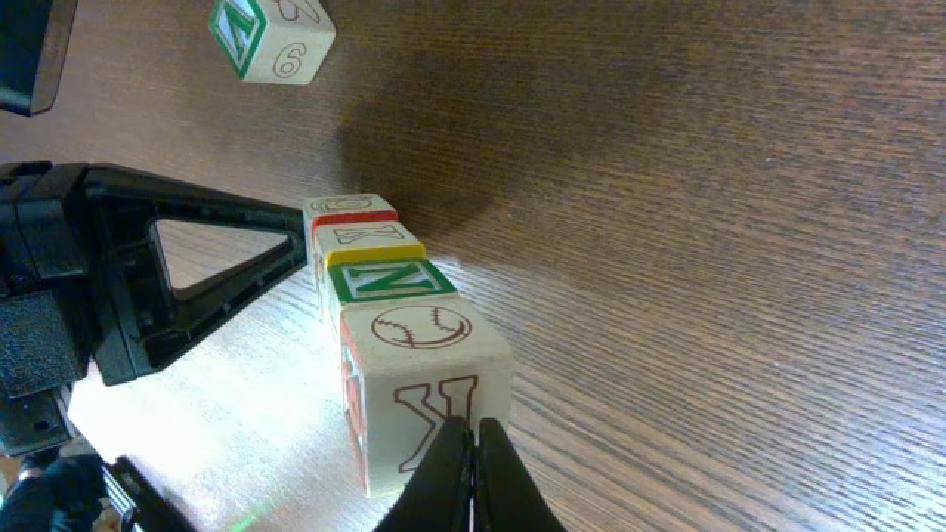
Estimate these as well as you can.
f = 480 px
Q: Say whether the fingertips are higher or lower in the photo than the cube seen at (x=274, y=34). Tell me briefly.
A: The fingertips are lower in the photo.
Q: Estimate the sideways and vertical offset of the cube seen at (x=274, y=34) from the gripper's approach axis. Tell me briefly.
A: It's 71mm to the left and 75mm up.
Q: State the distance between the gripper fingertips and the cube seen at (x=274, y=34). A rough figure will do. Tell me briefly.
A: That's about 157mm.
